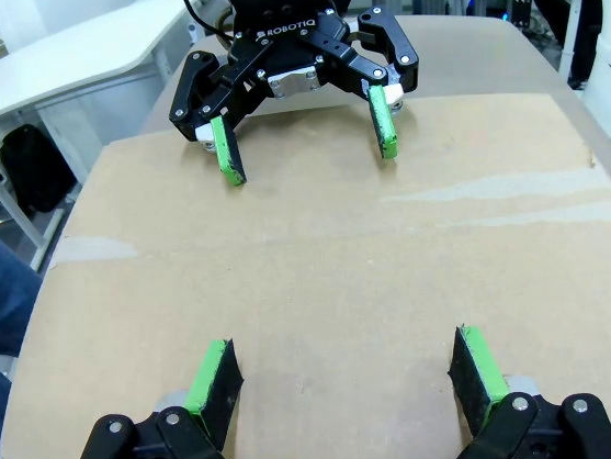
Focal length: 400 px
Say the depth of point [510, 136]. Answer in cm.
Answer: Estimated at 22.6 centimeters.
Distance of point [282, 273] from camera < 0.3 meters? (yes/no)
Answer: yes
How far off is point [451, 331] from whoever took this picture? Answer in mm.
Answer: The camera is 152 millimeters from point [451, 331].
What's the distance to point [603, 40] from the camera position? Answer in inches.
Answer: I'd estimate 18.0 inches.
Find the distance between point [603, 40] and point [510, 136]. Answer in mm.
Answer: 484 millimeters
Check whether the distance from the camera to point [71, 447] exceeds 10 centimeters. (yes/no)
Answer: yes
